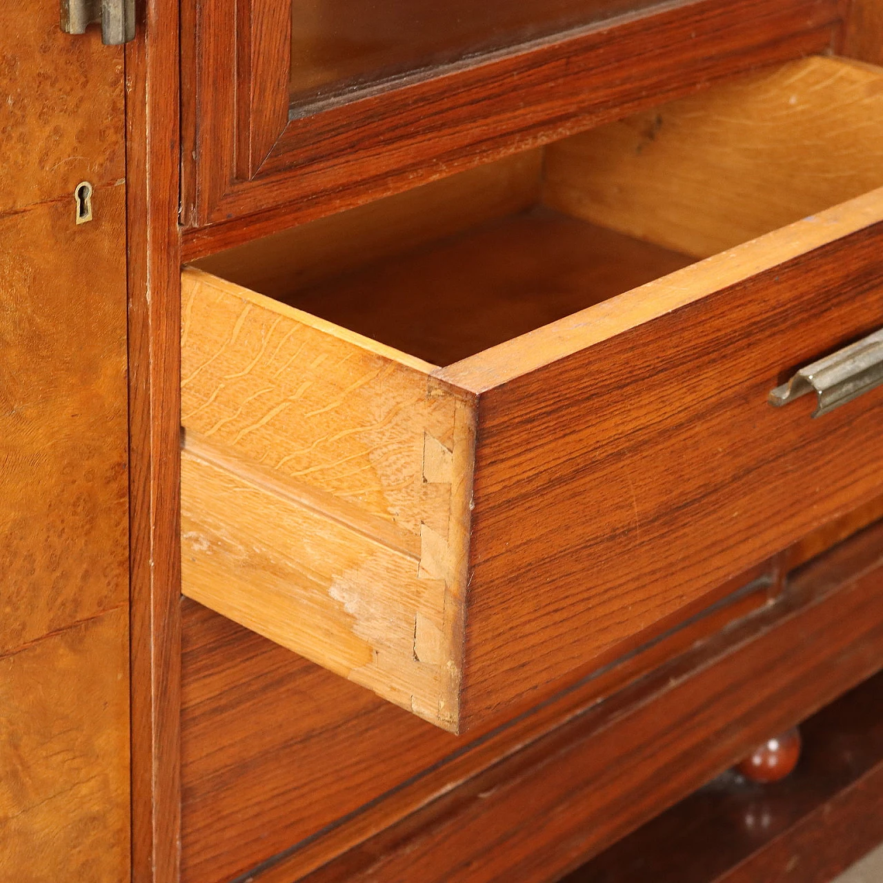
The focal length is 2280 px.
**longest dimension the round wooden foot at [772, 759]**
4.3 centimetres

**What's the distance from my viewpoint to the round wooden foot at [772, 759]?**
147.3 centimetres

